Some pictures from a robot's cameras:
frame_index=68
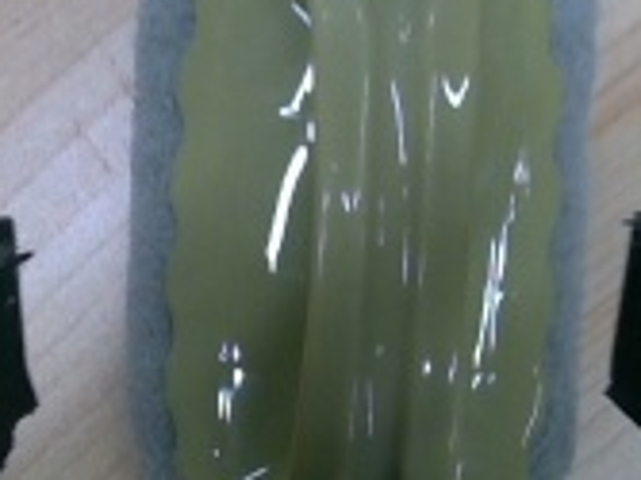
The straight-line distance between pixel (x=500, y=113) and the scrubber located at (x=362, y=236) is 2.8 centimeters.
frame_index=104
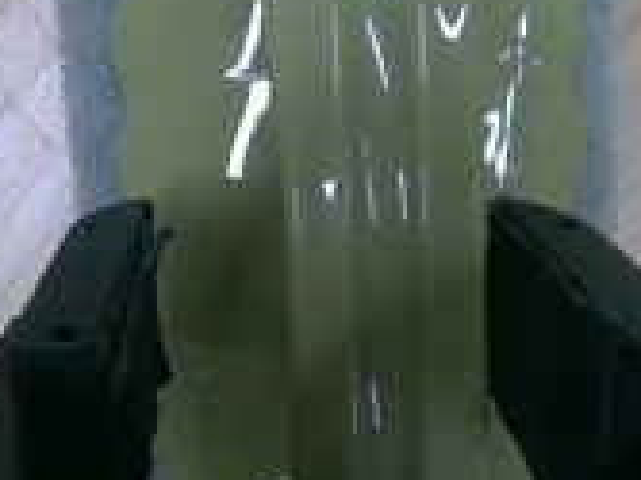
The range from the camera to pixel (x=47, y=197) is 13.6 centimeters.
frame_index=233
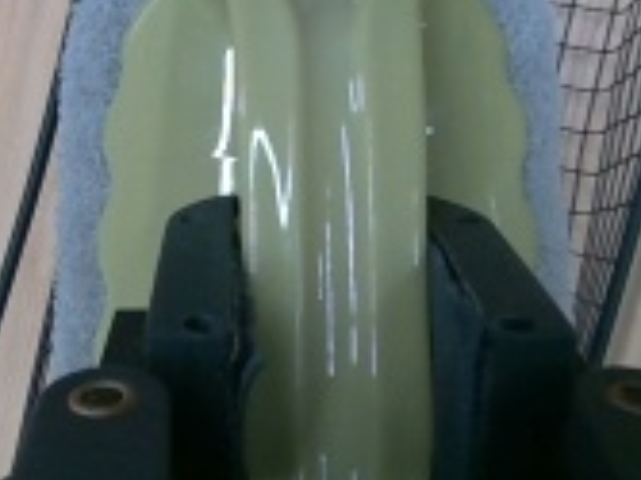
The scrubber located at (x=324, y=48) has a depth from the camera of 9.1 centimeters.
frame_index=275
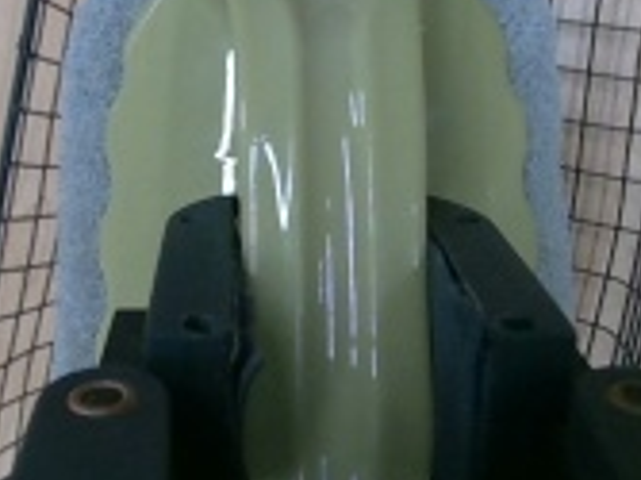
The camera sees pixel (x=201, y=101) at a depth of 9.7 centimeters.
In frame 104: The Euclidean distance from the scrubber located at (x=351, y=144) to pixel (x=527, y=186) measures 2.8 centimeters.
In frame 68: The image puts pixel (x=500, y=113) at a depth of 12.4 centimeters.
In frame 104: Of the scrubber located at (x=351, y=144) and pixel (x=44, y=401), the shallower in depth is pixel (x=44, y=401).
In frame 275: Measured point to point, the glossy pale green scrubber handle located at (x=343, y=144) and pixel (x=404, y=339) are 2.1 centimeters apart.
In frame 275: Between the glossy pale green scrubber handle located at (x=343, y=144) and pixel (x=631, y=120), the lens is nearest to the glossy pale green scrubber handle located at (x=343, y=144).
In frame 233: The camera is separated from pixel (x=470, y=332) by 7.9 centimeters.
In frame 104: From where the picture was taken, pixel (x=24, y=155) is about 13.4 centimeters away.
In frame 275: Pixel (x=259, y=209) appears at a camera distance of 8.7 centimeters.
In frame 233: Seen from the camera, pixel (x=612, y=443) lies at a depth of 6.8 centimeters.
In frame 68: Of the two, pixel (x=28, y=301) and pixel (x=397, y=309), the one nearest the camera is pixel (x=397, y=309).
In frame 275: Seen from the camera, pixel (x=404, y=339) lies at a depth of 8.7 centimeters.
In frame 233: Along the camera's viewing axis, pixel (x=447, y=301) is 8.4 centimeters out.
